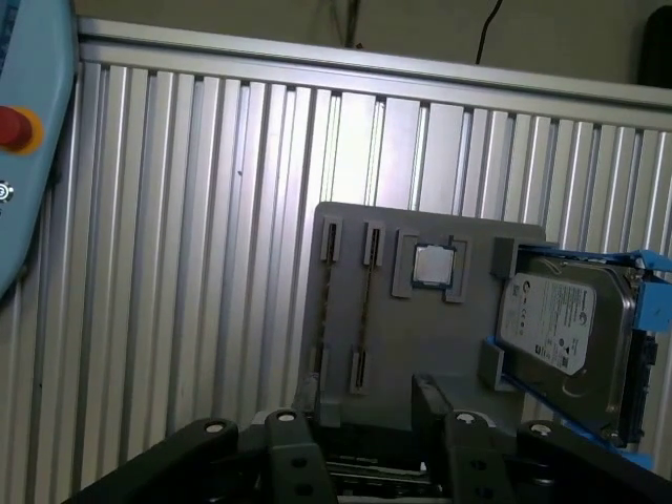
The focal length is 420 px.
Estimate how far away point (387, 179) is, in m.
0.366
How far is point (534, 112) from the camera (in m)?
0.367
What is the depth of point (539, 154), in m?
0.369
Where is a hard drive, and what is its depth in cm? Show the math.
Position in the image: (578, 354)
Opposite edges: (563, 416), (589, 260)
Size in pixels = √((589 − 563)² + (416 − 260)²) = 158 px
Real size ≈ 10.2 cm
Depth = focal length × real size ÷ size in pixels = 420 × 10.2 ÷ 158 = 27.1 cm
